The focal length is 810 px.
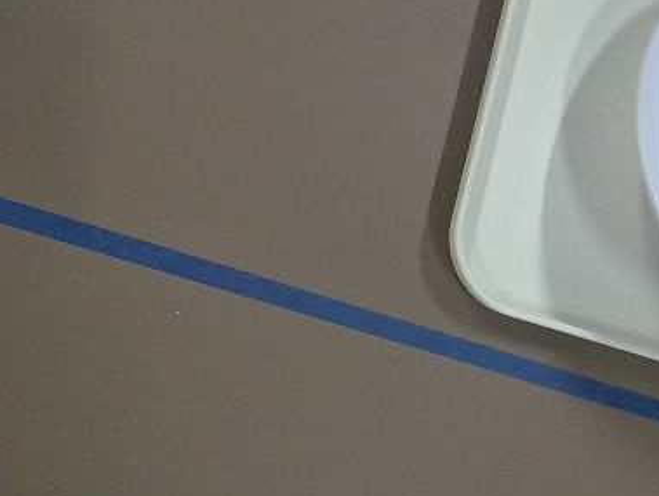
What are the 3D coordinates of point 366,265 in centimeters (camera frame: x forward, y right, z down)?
(34.9, 1.5, 0.8)

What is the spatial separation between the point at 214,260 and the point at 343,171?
6.8cm

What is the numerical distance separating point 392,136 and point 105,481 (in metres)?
0.188

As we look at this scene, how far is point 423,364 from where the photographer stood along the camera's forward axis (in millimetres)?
352

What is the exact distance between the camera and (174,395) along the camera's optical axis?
12.55 inches

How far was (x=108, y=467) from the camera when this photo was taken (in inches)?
12.12

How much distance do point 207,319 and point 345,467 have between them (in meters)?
0.084

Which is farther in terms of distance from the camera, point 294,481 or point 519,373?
point 519,373

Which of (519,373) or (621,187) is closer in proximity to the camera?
(519,373)

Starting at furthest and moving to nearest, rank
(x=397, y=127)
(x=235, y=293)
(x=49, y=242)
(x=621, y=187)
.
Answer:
(x=621, y=187), (x=397, y=127), (x=235, y=293), (x=49, y=242)

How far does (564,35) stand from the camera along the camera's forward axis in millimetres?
388

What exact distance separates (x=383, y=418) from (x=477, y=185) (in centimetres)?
10.9

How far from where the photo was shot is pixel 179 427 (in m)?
0.318

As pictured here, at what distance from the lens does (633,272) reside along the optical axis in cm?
38.5

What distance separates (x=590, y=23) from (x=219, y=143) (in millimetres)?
186

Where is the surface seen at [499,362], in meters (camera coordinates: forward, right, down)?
(0.363, 0.074, 0.051)

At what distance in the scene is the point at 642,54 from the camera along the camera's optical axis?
0.400 meters

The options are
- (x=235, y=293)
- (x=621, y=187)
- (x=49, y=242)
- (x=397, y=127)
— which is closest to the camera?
(x=49, y=242)

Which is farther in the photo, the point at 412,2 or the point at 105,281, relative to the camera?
the point at 412,2

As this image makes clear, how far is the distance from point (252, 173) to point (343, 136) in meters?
0.044

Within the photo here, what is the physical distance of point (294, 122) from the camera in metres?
0.346

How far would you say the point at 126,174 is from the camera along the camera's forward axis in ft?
1.059

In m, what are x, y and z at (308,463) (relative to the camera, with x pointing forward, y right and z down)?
(0.332, -0.009, 0.089)
